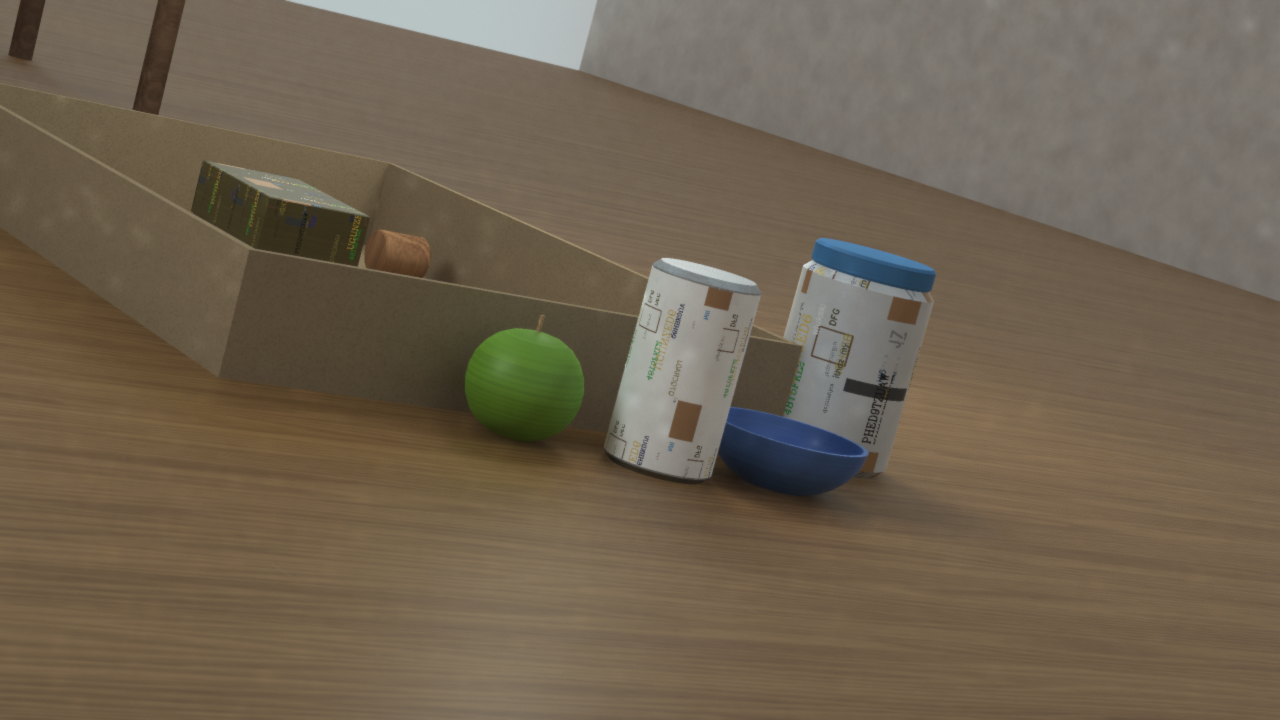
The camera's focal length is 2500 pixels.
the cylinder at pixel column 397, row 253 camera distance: 1.93 m
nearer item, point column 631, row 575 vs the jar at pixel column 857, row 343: point column 631, row 575
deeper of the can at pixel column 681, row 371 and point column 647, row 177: point column 647, row 177
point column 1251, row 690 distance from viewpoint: 1.31 m
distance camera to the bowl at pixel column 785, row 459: 1.48 m
